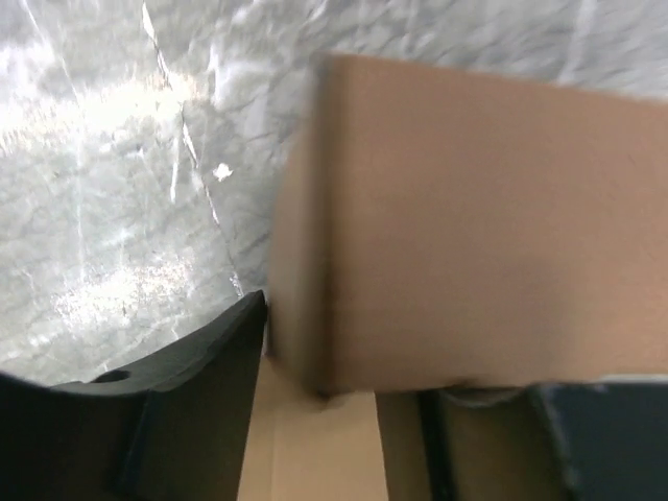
The z-distance from the camera to the brown box at (472, 221) is 3.0 inches.
To reach the brown box at (472, 221), the hand has to go right.
